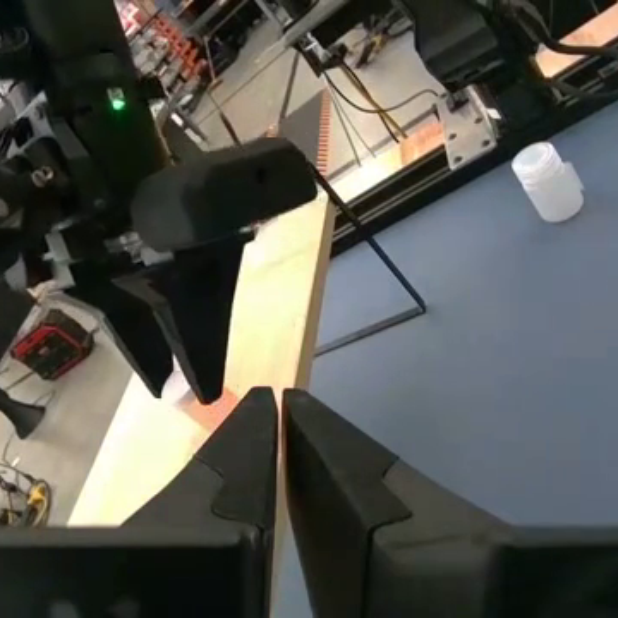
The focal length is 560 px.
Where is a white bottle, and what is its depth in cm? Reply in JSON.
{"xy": [550, 179], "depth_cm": 43.2}
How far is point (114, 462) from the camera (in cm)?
40.5
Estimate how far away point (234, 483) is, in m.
0.066
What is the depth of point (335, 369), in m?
0.536
